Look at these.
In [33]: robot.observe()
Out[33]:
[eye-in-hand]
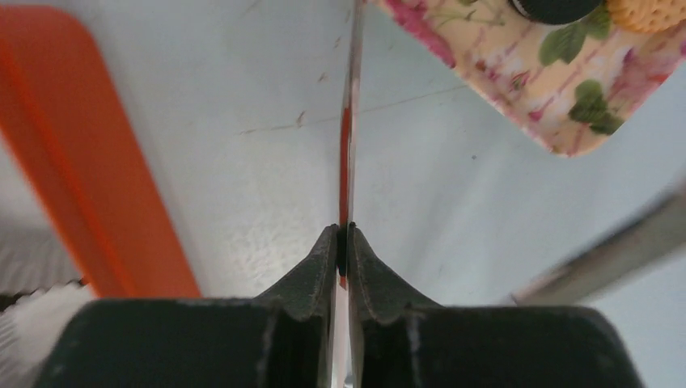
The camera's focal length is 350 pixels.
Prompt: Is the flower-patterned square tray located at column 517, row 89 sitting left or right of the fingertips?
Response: right

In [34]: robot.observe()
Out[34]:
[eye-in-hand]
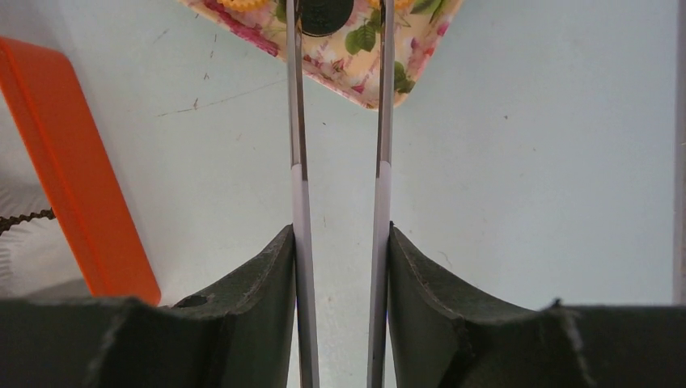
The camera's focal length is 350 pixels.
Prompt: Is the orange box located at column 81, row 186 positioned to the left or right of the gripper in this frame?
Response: left

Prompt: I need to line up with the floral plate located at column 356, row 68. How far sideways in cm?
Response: right 0.9 centimeters

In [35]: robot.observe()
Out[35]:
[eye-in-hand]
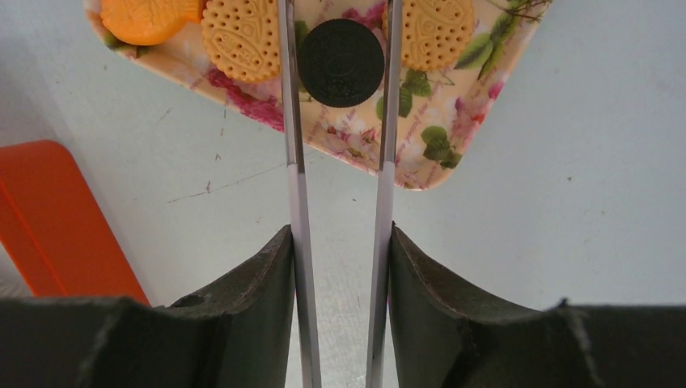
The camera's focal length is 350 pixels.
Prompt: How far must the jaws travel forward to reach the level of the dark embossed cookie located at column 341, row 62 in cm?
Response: 8.9 centimeters

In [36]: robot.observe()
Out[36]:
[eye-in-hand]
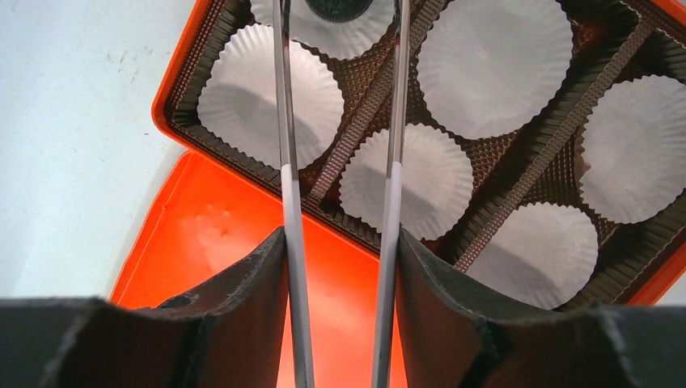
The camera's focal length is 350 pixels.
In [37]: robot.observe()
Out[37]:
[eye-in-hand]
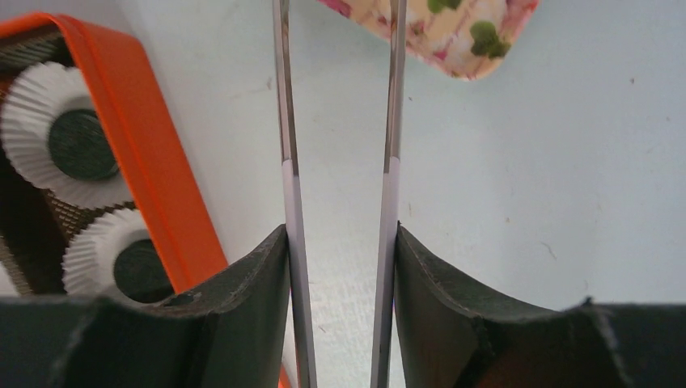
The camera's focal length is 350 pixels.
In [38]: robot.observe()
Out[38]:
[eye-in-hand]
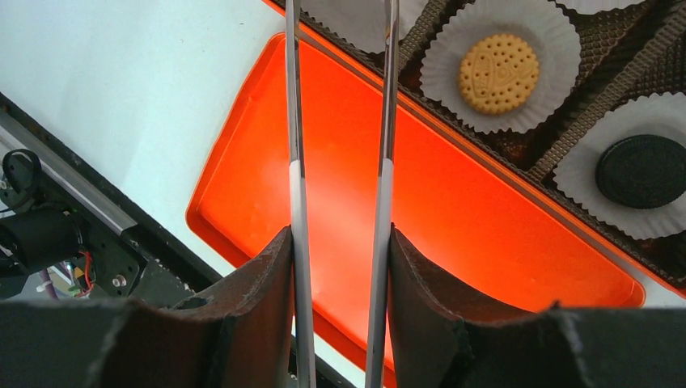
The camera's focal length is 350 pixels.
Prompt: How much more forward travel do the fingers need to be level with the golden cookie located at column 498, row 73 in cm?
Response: 11.6 centimeters

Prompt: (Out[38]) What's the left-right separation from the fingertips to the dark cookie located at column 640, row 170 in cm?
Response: right 18.2 centimeters

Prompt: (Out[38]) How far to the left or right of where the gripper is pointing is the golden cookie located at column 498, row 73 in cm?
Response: right 9.9 centimeters

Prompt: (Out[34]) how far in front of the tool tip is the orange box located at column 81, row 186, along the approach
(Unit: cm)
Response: 5.7 centimeters

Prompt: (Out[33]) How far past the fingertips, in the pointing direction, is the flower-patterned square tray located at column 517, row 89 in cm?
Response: 6.0 centimeters

